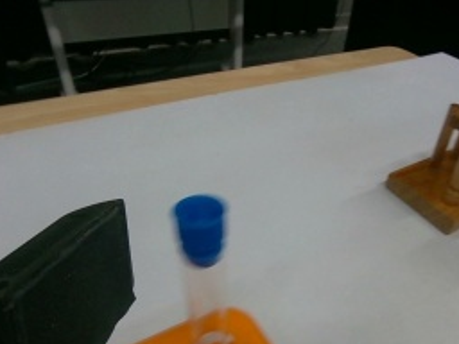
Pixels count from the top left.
Actual length of the blue cap seen at (198, 210), please.
[A] 4.1 cm
[B] 2.2 cm
[B] 2.2 cm
depth of the blue cap seen at (198, 210)
[A] 12.1 cm
[B] 22.6 cm
[A] 12.1 cm
width of the blue cap seen at (198, 210)?
[A] 2.5 cm
[B] 1.3 cm
[B] 1.3 cm
